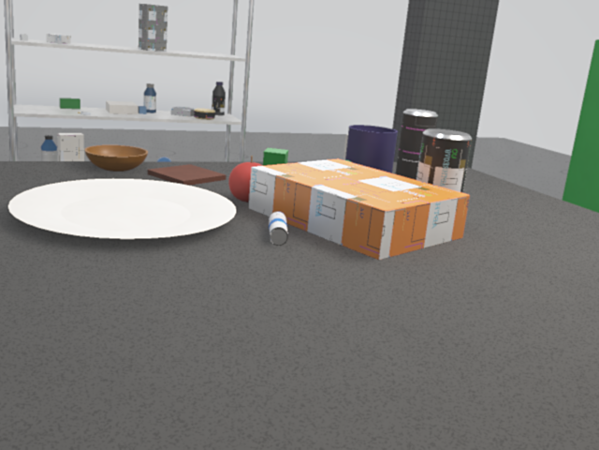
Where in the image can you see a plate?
(122, 208)

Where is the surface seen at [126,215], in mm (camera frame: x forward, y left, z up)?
(791, 209, 12)

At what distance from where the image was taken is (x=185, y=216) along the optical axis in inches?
31.86

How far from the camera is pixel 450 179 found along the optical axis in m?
0.87

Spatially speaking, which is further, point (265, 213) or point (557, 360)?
point (265, 213)

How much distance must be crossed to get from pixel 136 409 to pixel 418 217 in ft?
1.44

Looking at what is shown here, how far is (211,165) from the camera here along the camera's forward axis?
1129 millimetres

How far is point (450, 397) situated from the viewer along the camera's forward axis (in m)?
0.46

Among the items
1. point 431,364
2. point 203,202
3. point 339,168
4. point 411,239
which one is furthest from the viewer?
point 339,168

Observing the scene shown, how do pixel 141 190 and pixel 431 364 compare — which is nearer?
pixel 431 364

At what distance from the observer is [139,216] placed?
792mm

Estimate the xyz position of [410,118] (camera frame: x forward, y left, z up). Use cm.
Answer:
(99.4, -17.0, 16.3)

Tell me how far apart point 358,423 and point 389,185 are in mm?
461

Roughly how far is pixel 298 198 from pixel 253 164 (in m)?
0.12

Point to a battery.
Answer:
(278,229)

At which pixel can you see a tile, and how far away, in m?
(186,174), 1.008 m

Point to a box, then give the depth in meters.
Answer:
(359,205), 0.734 meters

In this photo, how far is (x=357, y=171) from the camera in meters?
0.90

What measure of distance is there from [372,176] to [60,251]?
41.1 centimetres

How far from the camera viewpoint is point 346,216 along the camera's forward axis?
75.1 cm

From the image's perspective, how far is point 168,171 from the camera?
1022 mm
